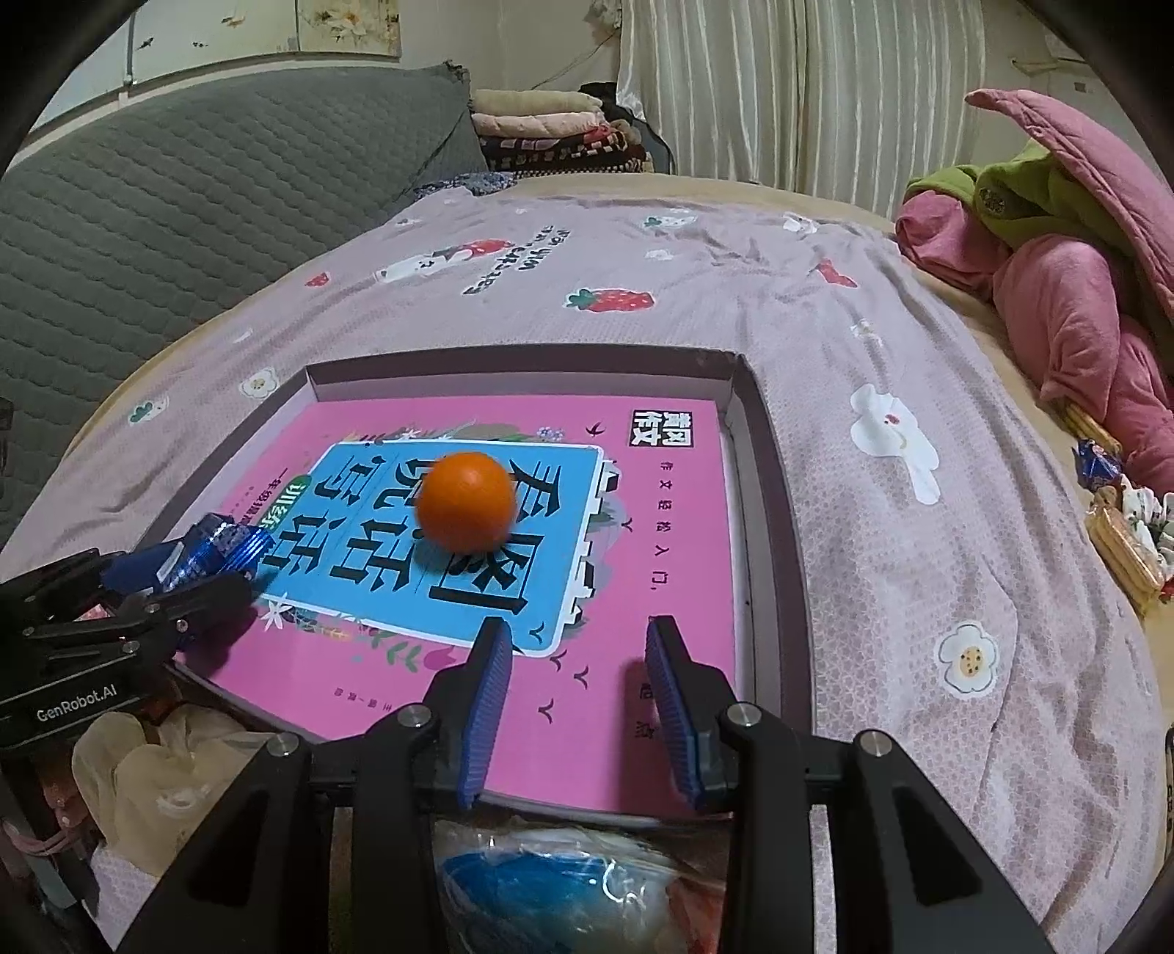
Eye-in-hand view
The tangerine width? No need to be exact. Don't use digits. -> Thirty-seven millimetres
